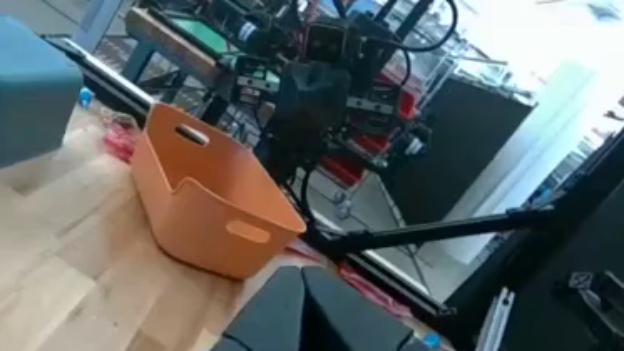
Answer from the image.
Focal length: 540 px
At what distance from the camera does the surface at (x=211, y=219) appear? 0.47 m
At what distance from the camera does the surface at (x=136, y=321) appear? 0.38 m
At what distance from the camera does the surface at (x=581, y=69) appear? 4.72 m
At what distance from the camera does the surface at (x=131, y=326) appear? 0.37 m
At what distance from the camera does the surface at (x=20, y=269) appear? 0.34 m
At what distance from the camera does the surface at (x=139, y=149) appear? 0.57 m
